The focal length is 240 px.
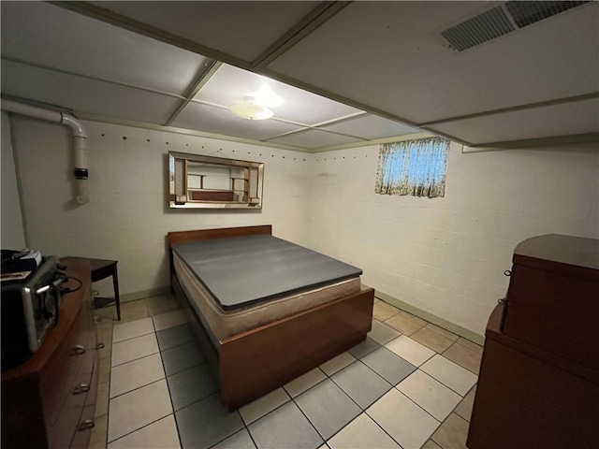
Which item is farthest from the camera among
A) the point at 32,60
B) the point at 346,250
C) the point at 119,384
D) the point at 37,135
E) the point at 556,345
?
the point at 346,250

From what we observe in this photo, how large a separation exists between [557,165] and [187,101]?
307 centimetres

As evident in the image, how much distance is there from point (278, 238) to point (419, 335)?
2.19 m

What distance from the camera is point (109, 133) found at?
2.63 metres

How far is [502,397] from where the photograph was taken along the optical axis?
1176mm

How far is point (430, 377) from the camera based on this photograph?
1944mm

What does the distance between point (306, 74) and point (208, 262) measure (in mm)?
1948

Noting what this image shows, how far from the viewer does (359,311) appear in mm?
2203

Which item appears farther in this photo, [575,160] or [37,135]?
[37,135]

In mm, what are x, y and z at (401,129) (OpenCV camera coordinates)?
(1129, -1047, 2600)

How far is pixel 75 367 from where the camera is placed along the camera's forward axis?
3.75 feet

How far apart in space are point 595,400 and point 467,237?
1.66 m

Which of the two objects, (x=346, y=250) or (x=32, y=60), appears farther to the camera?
(x=346, y=250)

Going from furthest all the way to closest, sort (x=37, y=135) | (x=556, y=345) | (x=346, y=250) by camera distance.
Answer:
(x=346, y=250), (x=37, y=135), (x=556, y=345)

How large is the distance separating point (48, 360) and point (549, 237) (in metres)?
2.73

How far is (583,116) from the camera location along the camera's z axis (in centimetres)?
139

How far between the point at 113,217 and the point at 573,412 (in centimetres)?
387

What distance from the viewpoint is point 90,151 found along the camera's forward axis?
2559 mm

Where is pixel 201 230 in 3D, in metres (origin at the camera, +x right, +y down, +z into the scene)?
(-1.40, 0.09, 3.37)

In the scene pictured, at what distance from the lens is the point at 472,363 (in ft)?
6.95

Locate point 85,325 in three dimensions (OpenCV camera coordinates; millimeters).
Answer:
(-1279, 607, 1410)

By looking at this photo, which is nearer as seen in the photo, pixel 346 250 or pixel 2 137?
pixel 2 137

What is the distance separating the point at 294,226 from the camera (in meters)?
4.35
